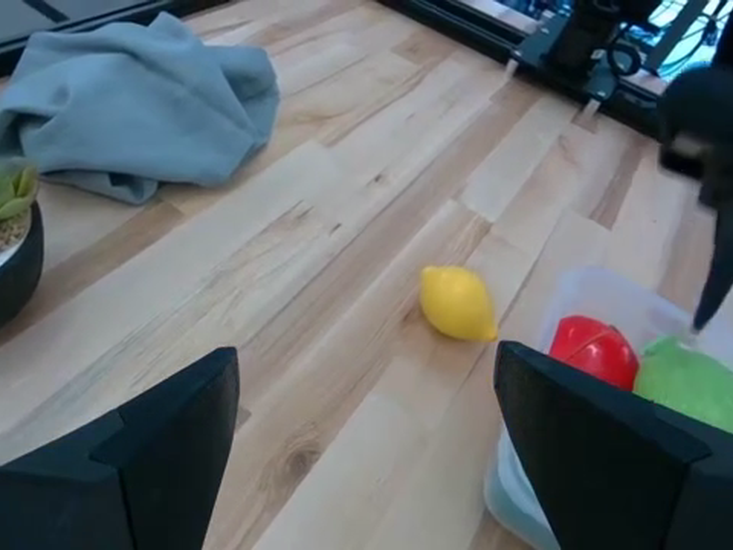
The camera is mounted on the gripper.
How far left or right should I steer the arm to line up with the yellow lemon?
right by 76 millimeters

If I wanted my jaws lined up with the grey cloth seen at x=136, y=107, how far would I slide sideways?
left by 140 millimeters

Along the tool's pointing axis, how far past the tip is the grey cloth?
271 millimeters

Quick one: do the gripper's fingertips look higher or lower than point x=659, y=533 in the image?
higher

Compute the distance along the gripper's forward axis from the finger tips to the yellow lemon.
196 millimeters

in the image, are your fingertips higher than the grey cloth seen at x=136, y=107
no

